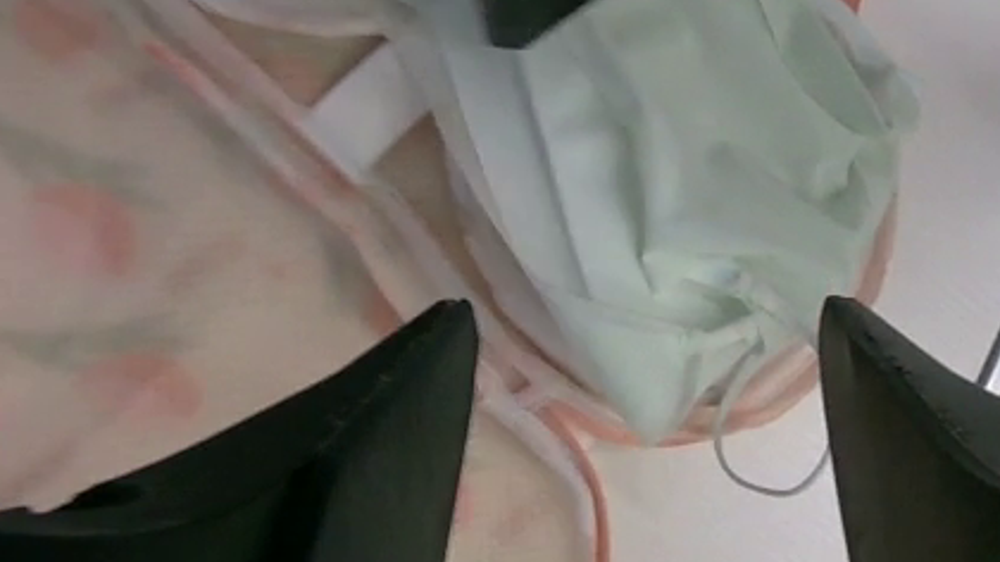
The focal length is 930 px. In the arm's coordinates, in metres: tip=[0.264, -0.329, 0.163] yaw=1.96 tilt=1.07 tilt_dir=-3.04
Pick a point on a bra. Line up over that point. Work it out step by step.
Bra: pixel (686, 191)
Spot straight below the gripper: (435, 324)
Gap right in the image: about 0.063 m
Gap up in the image: about 0.037 m
Image right, in the arm's axes = (cos(yaw), sin(yaw)) = (cos(1.96), sin(1.96)) = (-0.379, 0.925)
Image up, in the arm's axes = (-sin(yaw), cos(yaw)) = (-0.925, -0.379)
Move = gap right * image right + gap up * image up = 0.063 * (-0.379, 0.925) + 0.037 * (-0.925, -0.379) = (-0.058, 0.044) m
New position = tip + move = (0.264, -0.329) + (-0.058, 0.044) = (0.206, -0.285) m
Distance to move = sqrt((-0.058)^2 + 0.044^2) = 0.073 m
Lined up already (within 0.02 m)? 0.073 >= 0.02, so no
